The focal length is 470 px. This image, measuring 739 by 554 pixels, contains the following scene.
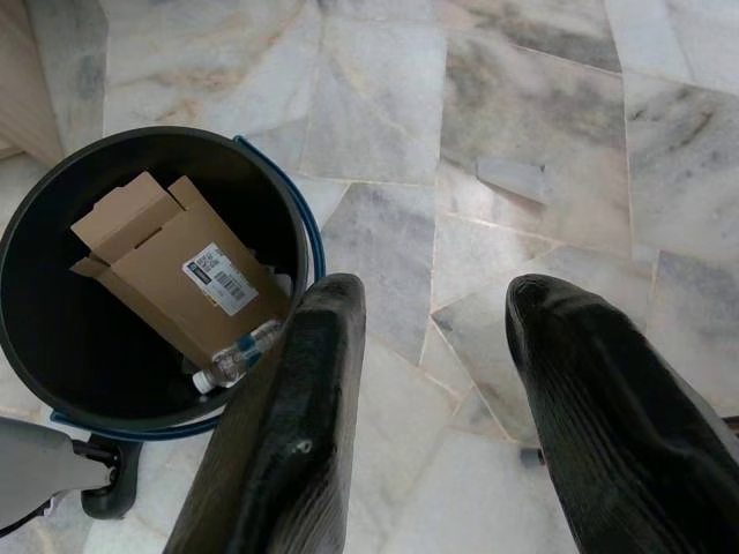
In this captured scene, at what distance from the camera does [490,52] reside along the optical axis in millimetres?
849

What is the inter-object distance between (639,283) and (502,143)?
32.0 centimetres

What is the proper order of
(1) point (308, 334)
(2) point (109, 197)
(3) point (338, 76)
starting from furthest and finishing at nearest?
(3) point (338, 76) → (2) point (109, 197) → (1) point (308, 334)

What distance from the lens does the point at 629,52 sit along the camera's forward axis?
0.85 meters

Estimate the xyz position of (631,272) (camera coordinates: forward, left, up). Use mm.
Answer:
(755, -425, -11)

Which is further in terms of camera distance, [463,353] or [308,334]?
[463,353]

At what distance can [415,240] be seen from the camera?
757 millimetres

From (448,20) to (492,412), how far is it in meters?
0.70

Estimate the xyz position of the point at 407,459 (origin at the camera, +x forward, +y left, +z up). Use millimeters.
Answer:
(680, -55, -283)

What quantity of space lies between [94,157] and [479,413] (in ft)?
1.96

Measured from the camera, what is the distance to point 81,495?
64.1cm

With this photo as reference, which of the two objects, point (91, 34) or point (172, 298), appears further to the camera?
point (91, 34)

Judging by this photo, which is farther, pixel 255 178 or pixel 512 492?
pixel 512 492

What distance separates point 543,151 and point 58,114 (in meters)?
0.84

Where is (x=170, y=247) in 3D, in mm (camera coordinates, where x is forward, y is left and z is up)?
(549, 234, 22)

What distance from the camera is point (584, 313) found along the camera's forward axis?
0.234 feet

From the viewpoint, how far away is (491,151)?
0.80 m

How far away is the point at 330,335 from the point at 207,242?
547 mm

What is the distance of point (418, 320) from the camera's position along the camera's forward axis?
727mm

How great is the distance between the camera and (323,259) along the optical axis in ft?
1.63

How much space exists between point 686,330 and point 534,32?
0.58m

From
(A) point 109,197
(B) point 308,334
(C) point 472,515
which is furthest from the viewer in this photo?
(C) point 472,515

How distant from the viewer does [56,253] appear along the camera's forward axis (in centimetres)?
49.0
